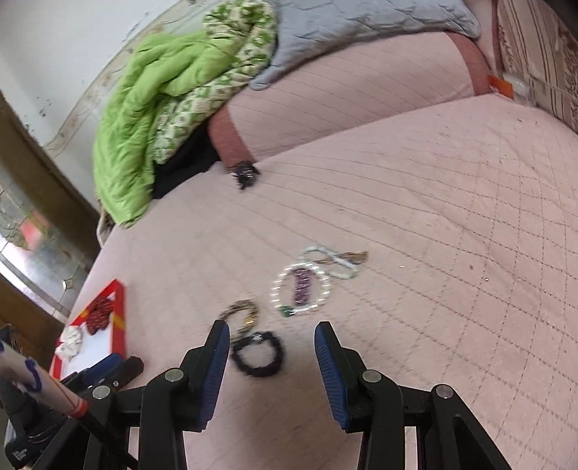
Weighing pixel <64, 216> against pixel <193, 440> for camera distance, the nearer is pixel <193, 440>.
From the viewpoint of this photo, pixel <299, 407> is 17.6 cm away.
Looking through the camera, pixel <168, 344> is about 29.1 cm away.
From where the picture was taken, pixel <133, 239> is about 61.0 cm away.
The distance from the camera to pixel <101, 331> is 36.7 cm.
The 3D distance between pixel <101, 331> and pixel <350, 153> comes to 58.9 cm.
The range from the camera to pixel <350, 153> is 44.0 cm.
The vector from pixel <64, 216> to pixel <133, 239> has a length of 70.5 cm.
